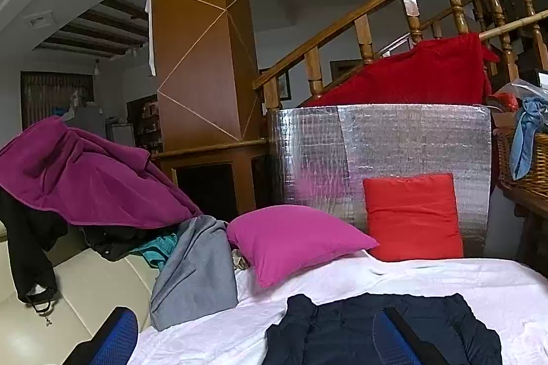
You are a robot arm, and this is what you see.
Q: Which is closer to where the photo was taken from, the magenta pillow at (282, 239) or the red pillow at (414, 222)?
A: It's the magenta pillow.
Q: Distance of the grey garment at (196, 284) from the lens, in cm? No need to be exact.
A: It's roughly 87 cm from the lens.
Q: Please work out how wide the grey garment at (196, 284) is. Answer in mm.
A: I'd say 232 mm.
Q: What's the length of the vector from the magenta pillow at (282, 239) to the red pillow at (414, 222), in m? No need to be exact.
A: Estimated: 0.58 m.
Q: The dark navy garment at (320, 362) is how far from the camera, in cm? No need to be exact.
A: 51 cm.
